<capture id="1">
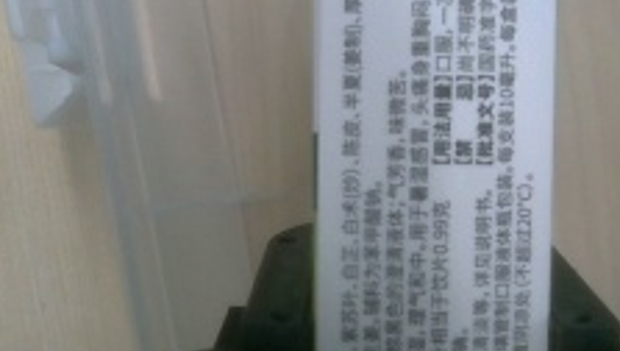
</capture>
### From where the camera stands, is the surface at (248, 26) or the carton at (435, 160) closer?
The carton at (435, 160).

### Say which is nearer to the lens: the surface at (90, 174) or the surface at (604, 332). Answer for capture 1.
The surface at (604, 332).

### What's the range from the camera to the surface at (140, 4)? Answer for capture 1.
Around 0.218 m.

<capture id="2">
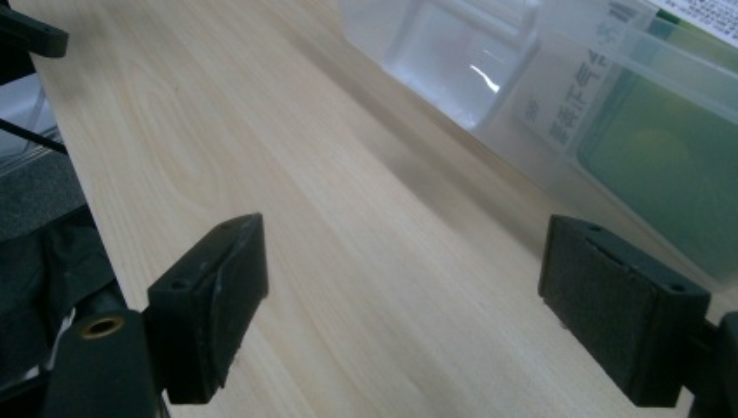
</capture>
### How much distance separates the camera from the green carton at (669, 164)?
Around 0.153 m.

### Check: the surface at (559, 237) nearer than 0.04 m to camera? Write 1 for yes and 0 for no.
0

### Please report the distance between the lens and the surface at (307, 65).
Around 0.288 m.

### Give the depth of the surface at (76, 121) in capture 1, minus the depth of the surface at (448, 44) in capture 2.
0.042 m.

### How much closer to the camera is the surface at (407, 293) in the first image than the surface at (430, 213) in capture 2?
0.144 m.

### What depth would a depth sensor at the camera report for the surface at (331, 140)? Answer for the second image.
Around 0.247 m.

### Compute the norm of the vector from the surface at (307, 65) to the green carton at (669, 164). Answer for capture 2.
Around 0.235 m.

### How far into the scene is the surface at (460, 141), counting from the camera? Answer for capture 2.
Around 0.239 m.

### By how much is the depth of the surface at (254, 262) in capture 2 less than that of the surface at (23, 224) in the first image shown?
0.131 m.

